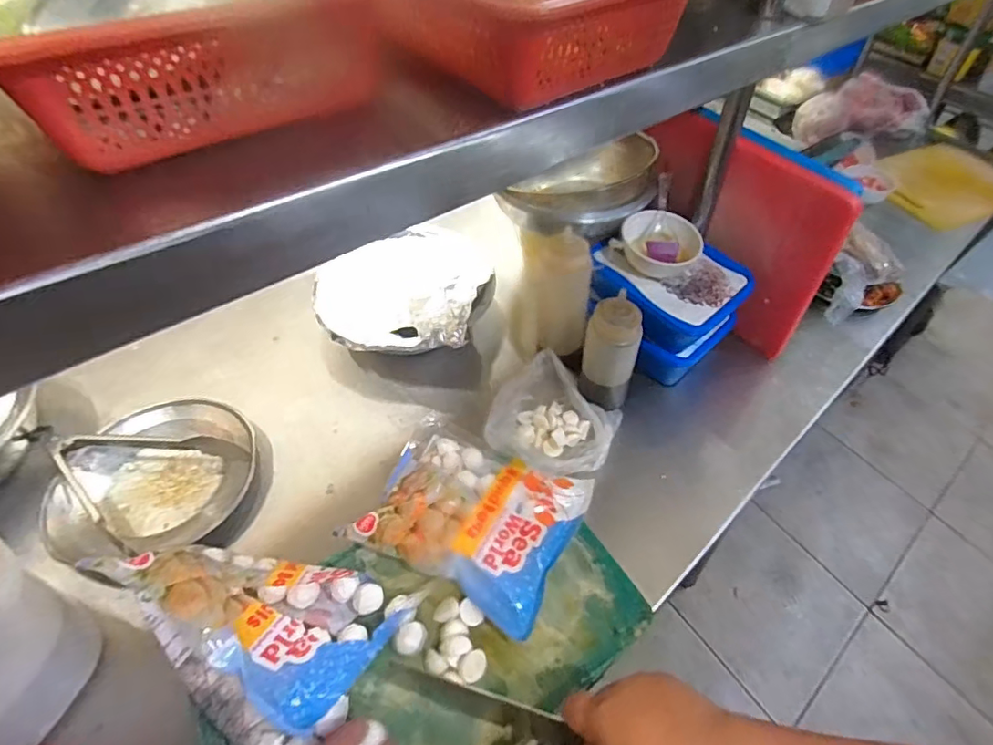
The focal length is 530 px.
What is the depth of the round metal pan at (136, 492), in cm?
61.1
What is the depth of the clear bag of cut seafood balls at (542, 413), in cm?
70.2
